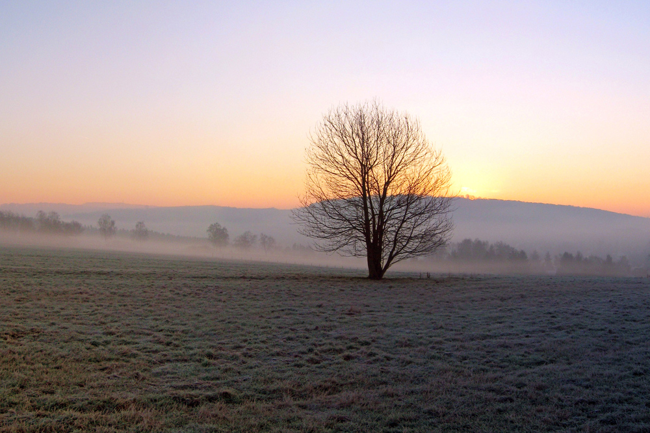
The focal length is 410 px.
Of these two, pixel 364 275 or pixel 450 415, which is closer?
pixel 450 415

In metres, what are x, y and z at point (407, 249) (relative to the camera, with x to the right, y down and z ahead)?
(5.87, 2.37, 29.17)

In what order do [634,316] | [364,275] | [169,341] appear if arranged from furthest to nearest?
1. [364,275]
2. [634,316]
3. [169,341]

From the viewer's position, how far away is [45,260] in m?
33.7

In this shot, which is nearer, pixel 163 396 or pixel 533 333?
pixel 163 396

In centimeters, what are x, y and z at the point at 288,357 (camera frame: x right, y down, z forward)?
(-85, 330, 966)

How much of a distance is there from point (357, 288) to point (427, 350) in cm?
1271

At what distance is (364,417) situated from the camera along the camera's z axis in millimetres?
6238

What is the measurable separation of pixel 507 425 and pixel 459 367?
2994mm

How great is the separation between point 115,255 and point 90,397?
52.8m

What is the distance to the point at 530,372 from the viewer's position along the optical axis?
843cm

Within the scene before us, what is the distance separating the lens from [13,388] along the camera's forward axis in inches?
273

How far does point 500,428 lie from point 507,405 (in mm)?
949

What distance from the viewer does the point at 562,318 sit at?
46.7 feet

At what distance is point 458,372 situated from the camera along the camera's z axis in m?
8.55

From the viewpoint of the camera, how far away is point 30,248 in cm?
6406

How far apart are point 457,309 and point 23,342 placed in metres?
14.3

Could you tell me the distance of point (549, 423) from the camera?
598cm

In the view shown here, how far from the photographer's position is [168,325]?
1283 cm

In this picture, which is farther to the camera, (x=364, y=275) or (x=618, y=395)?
(x=364, y=275)

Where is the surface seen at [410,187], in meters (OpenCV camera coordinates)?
(5.88, -1.99, 28.31)

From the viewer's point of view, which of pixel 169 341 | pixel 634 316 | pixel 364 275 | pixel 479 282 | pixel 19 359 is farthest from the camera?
pixel 364 275

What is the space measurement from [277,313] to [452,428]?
32.9ft
